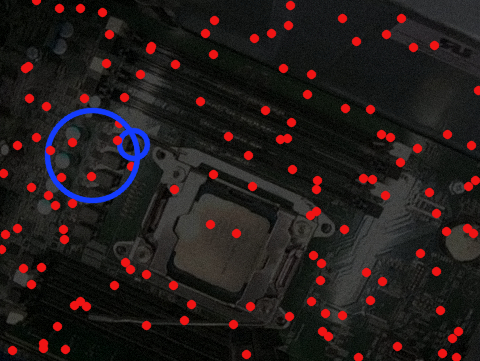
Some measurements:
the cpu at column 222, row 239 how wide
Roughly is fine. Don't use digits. Five centimetres.
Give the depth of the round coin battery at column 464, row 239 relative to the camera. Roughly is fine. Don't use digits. Twenty-one centimetres.
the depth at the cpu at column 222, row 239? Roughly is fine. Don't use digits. Twenty-two centimetres.
